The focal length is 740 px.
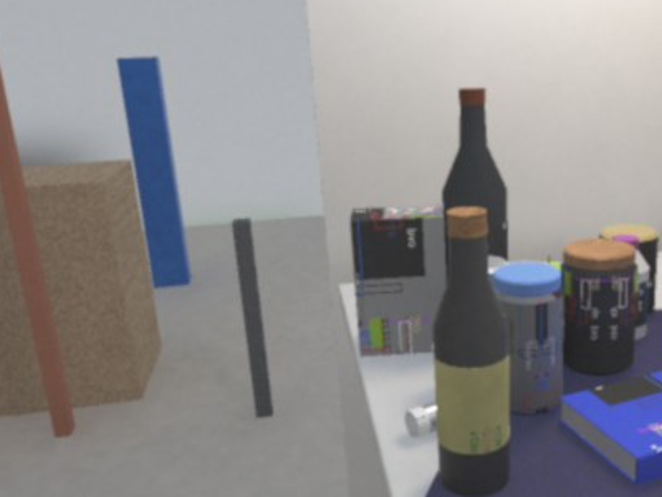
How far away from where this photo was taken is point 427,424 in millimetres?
672

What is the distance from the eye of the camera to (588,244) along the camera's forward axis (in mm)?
772

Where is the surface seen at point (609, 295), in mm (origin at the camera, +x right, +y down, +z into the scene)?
(288, 49, 728)

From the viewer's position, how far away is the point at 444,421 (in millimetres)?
579

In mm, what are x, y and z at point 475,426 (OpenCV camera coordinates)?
(113, 140, 564)

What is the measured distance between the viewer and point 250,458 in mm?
2229

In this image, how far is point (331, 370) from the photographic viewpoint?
2.76 metres

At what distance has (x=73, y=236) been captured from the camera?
252.2 cm

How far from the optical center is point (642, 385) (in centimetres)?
67.7

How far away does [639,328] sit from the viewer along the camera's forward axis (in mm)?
838
